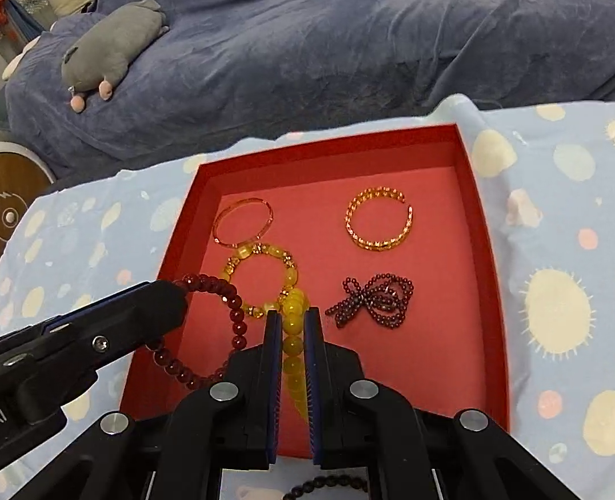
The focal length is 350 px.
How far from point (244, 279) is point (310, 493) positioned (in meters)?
0.178

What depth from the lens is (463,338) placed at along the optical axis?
0.705 ft

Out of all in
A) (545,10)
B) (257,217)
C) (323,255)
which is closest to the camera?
(323,255)

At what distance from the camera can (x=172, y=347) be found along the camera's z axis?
0.267 m

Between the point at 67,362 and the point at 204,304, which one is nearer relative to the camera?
the point at 67,362

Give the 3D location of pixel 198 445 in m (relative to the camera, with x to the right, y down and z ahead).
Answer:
(-0.021, 0.040, 0.061)

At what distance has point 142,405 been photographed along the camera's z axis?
0.223 meters

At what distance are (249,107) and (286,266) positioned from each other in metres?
0.632

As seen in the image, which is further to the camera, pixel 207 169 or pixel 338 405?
pixel 207 169

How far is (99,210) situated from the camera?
43.3 cm

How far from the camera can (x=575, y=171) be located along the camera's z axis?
0.251m

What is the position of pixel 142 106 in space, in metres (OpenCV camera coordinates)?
(-0.446, -0.386, 0.832)

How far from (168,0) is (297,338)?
4.575ft

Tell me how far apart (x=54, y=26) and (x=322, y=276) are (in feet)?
5.156

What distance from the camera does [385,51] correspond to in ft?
2.142

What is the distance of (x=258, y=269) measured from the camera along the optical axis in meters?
0.297

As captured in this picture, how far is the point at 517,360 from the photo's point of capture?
0.189 metres

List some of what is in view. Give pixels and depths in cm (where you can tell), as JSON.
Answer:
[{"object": "red bead bracelet", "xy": [234, 314]}, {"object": "yellow-bead bracelet", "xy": [259, 276]}, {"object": "thin gold bangle", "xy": [242, 222]}, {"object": "red tray", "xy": [491, 273], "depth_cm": 18.9}, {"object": "dark red knotted bead string", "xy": [374, 302]}, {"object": "yellow bead bracelet", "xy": [294, 336]}]
